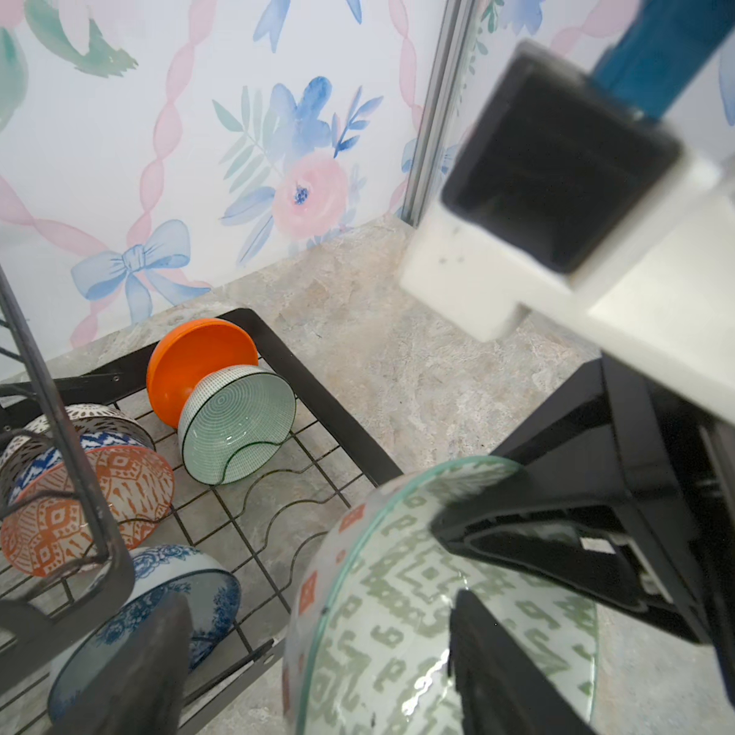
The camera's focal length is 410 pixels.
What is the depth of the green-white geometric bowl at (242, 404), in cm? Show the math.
Actual size ≈ 11.1 cm
Edge pixels: (205, 482), (262, 368)
Size in the image = sqrt((262 - 205)^2 + (482 - 368)^2) = 127 px
Distance = focal length * actual size / size in the image = 410 * 11.1 / 127 = 35.8 cm
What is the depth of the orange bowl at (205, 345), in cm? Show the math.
Actual size ≈ 10.4 cm
Edge pixels: (148, 399), (239, 327)
Size in the image = sqrt((239 - 148)^2 + (399 - 327)^2) = 116 px
Distance = focal length * actual size / size in the image = 410 * 10.4 / 116 = 36.8 cm
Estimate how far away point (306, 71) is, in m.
0.502
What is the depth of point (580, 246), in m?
0.075
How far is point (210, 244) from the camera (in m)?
0.552
